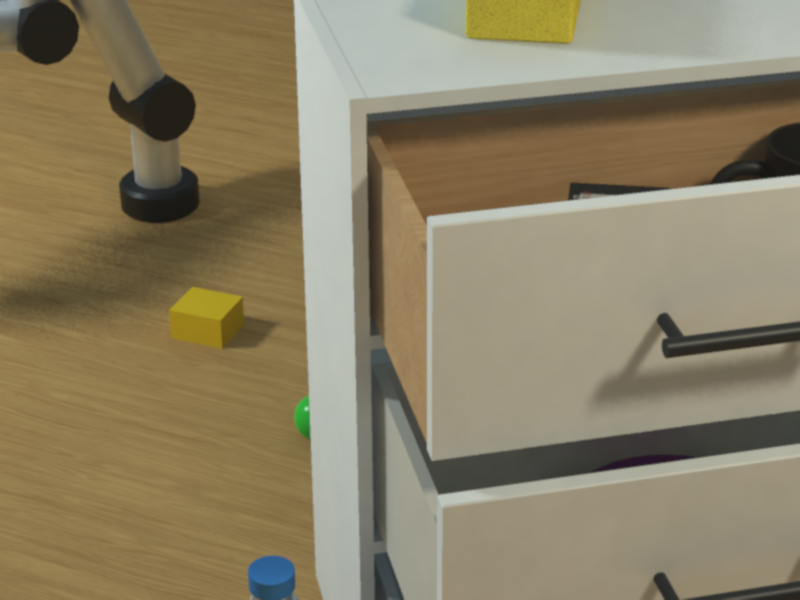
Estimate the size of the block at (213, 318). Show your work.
Actual size ≈ 7.6 cm
Endpoints: (169, 310), (243, 324)
Size in pixels = √((243 − 169)² + (324 − 310)²) = 75 px
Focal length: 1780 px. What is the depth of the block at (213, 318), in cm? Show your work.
Depth = focal length × actual size ÷ size in pixels = 1780 × 7.6 ÷ 75 = 180.4 cm
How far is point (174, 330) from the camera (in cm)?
176.2
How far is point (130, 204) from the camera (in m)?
1.98
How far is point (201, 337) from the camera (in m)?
1.75
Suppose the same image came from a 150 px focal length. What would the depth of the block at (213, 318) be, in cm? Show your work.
Depth = focal length × actual size ÷ size in pixels = 150 × 7.6 ÷ 75 = 15.2 cm
